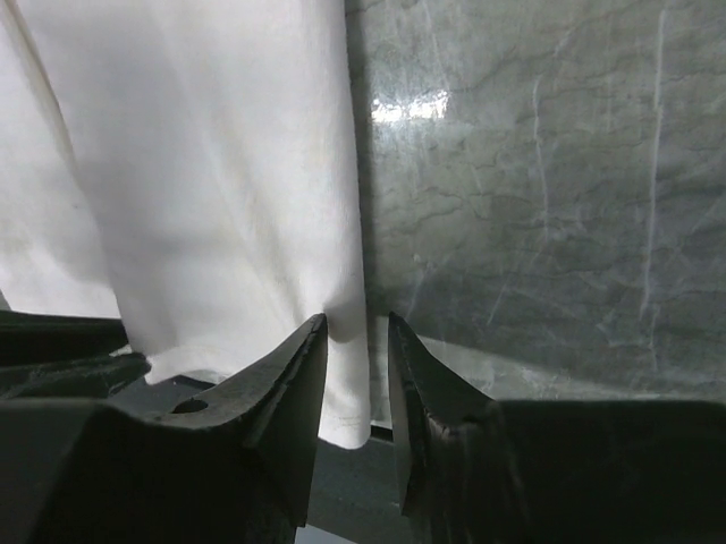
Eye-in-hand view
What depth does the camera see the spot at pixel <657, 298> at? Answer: The depth is 11.0 cm.
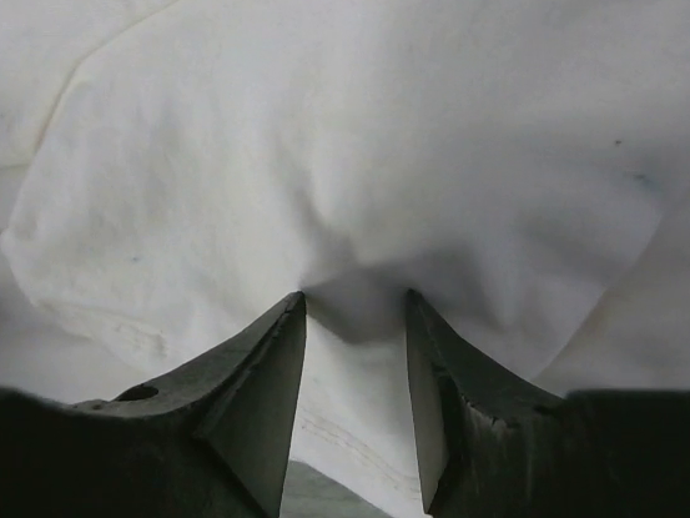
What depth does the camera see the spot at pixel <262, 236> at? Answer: The depth is 15.1 cm.
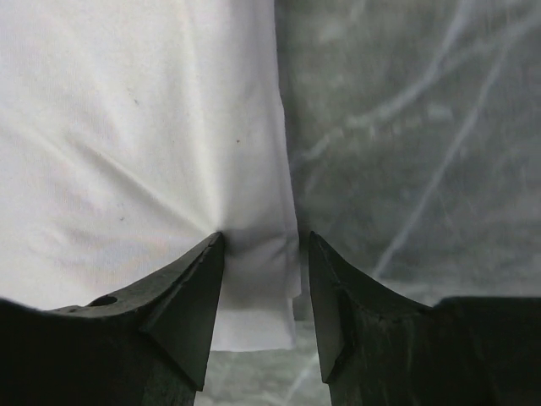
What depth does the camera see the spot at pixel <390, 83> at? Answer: The depth is 12.1 cm.
